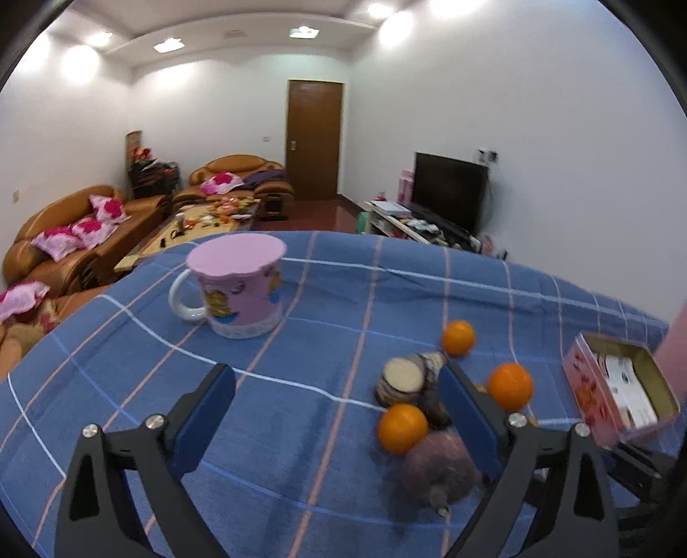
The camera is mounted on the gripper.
### Compute the depth of the point at x=194, y=112 in camera coordinates. Give it in mm. Tell me briefly.
Depth: 2903 mm.

### Compute the depth of the blue checked cloth at x=129, y=365 in camera coordinates. Give it in mm. Tell me briefly.
Depth: 195 mm.

### Compute the depth of the point at x=372, y=348 in camera coordinates. Give it in mm. Tell me briefly.
Depth: 255 mm.

### Compute the depth of the door at x=316, y=137 in camera coordinates. Give it in mm. Tell me briefly.
Depth: 3741 mm.

